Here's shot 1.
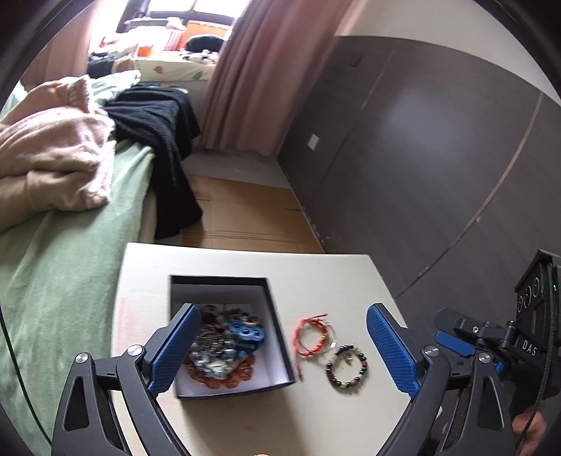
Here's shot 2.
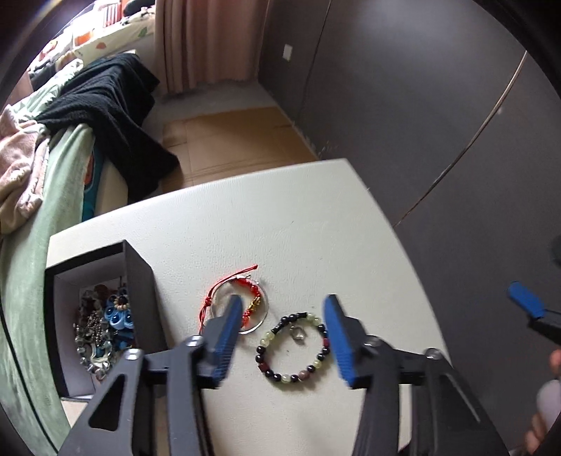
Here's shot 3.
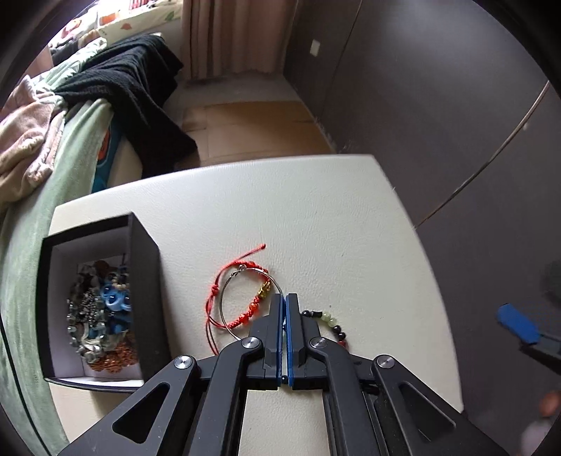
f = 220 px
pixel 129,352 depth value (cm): 11
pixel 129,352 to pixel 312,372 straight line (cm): 13
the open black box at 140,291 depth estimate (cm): 11
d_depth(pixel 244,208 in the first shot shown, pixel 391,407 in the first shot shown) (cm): 92
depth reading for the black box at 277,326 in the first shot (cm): 20
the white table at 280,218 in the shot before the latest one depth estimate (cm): 23
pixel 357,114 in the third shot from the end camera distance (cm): 90
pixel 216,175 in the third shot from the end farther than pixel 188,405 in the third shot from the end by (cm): 110
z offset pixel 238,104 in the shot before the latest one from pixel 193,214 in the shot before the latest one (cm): 87
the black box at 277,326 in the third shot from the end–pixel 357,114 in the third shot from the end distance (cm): 108
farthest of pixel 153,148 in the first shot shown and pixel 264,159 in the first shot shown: pixel 264,159 in the first shot shown
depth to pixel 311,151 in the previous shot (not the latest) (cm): 96
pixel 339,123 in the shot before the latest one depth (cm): 72
